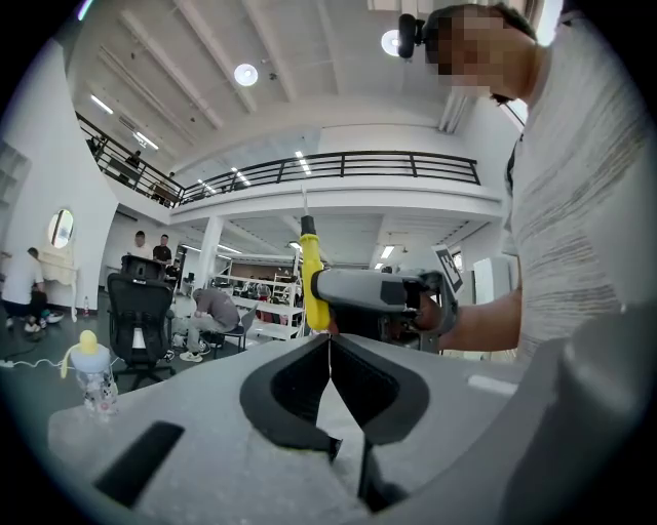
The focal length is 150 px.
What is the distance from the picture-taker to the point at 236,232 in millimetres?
4155

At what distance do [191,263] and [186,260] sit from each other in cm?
30.1

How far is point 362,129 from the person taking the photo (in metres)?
3.10

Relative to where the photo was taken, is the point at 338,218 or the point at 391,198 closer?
the point at 391,198

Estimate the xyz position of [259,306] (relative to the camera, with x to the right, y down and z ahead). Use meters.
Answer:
(-1.183, 0.807, 2.454)

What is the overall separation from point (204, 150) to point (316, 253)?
6.95 metres

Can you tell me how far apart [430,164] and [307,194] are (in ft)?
8.29

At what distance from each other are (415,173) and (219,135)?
630.9 cm

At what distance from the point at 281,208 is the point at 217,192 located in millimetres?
2688

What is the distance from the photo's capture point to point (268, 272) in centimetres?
658.1

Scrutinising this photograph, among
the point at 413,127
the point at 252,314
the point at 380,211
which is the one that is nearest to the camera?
the point at 252,314

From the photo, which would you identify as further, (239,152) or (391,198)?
(239,152)

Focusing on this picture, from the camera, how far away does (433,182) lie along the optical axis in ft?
6.82

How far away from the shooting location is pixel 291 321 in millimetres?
2219

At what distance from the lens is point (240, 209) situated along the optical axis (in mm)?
2787

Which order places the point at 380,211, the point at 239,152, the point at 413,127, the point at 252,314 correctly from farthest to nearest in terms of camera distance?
the point at 239,152
the point at 413,127
the point at 380,211
the point at 252,314

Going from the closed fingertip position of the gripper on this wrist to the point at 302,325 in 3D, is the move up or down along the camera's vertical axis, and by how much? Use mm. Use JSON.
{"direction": "down", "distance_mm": 1173}

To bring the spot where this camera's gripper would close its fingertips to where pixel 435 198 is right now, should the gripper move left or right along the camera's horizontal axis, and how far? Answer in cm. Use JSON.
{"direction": "right", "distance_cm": 167.8}

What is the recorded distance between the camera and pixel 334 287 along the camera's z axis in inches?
4.65

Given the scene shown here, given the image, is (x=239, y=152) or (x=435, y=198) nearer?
(x=435, y=198)

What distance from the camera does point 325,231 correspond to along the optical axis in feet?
13.65

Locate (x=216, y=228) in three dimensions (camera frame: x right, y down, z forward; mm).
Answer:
(-2469, -679, 2937)

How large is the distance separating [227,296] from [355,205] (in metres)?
2.34

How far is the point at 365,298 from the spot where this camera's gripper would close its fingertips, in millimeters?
31

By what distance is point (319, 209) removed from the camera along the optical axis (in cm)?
249.5

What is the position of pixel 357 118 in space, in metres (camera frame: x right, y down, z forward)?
(0.737, -3.563, 3.081)

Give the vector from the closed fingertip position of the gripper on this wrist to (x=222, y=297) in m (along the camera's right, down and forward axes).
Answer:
(-1.479, 0.487, 1.757)
